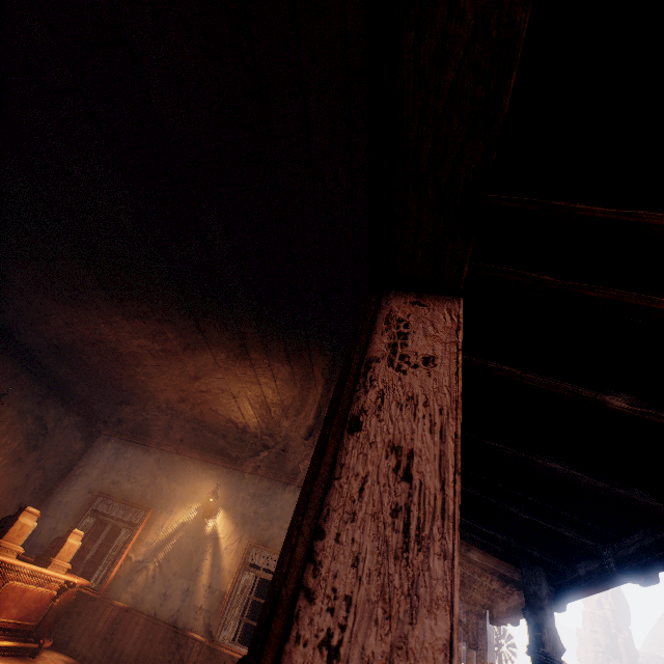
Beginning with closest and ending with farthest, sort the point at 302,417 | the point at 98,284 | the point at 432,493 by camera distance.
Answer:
the point at 432,493, the point at 98,284, the point at 302,417

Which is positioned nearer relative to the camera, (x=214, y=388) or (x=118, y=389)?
(x=214, y=388)

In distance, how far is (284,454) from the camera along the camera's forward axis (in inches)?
279

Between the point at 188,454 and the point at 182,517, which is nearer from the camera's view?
the point at 182,517

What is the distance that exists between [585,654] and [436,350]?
391ft

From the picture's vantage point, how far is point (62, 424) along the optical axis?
806 cm

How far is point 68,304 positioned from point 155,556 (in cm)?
541

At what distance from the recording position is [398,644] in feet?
1.70

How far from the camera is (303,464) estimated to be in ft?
23.5

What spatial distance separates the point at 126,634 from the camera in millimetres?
6031

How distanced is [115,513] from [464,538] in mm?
7493

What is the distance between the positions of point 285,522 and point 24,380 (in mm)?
6397

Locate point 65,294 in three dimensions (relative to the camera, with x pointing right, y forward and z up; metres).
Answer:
(-4.02, 5.02, 0.57)

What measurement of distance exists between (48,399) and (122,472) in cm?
243

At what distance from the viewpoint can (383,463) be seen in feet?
2.37

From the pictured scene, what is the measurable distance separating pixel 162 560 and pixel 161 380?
3889 mm

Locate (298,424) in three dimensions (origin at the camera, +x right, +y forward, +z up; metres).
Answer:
(-0.60, 5.93, -1.66)

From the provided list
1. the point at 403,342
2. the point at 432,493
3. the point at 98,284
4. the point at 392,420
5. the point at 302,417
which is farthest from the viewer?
the point at 302,417

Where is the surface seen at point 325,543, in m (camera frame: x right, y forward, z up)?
(-0.01, 0.62, -0.40)

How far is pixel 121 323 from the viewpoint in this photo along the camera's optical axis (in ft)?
16.9

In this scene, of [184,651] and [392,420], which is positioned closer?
[392,420]

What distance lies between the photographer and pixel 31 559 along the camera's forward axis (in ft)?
20.8

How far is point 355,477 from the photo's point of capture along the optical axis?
704mm
